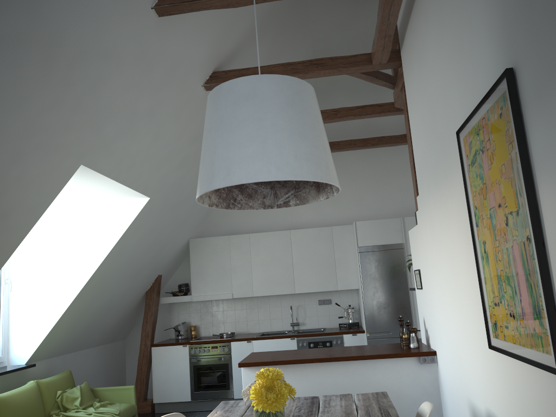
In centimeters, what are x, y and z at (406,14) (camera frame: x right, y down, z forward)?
(105, -158, 392)

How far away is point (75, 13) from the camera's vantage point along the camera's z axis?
2.81m

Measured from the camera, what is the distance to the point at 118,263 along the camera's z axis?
18.0ft

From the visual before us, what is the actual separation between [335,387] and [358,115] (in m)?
3.16

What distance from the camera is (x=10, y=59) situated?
262cm

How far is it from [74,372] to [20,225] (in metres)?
3.09

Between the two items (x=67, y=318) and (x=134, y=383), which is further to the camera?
(x=134, y=383)

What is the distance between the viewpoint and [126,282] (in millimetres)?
6020

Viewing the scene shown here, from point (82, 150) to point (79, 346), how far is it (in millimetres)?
3317

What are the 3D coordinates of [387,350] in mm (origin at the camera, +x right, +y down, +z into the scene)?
(968, 1257, 4261)

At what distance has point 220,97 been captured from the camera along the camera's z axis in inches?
86.4

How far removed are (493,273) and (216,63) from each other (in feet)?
10.7

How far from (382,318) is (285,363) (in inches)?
100

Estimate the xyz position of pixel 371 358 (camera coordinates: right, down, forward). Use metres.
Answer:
(0.78, 1.26, 4.06)

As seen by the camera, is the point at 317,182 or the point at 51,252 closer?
the point at 317,182

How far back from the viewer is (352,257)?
267 inches

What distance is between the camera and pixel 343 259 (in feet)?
22.3

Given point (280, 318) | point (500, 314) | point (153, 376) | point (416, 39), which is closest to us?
point (500, 314)

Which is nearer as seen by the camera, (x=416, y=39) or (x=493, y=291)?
(x=493, y=291)

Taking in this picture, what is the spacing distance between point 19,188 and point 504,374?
319 centimetres

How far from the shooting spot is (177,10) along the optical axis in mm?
3381

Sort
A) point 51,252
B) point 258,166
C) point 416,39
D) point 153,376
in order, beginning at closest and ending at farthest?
point 258,166, point 416,39, point 51,252, point 153,376

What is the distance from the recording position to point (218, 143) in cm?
212
